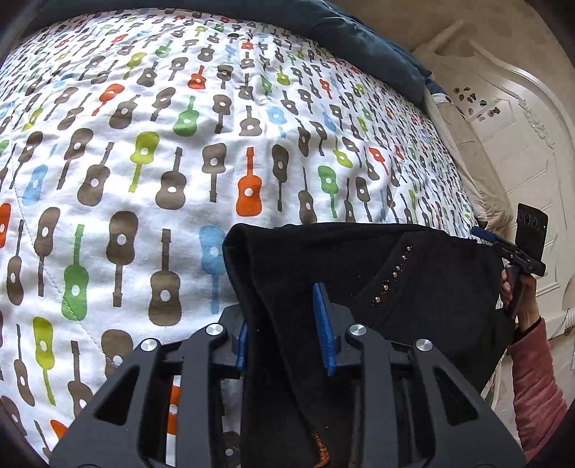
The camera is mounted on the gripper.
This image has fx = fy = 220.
- Would you say the white quilt located at 143,162 lies more than 3 inches from where the camera is? True or false?
= True.
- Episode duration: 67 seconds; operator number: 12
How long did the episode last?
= The episode lasted 67 seconds.
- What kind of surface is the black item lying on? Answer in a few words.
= A patterned white bed cover
- In terms of distance to the camera, which is greater: point 159,112 or point 312,73?
= point 312,73
- Check if point 429,102 is closer to camera than point 103,250. True or false?
= False.
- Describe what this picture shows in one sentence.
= A gripper is positioned over a black piece of cloth on a white cover printed with colourful guitar shapes, while a person's hand holds another gripper at the right.
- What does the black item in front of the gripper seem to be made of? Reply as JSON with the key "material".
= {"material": "fabric"}
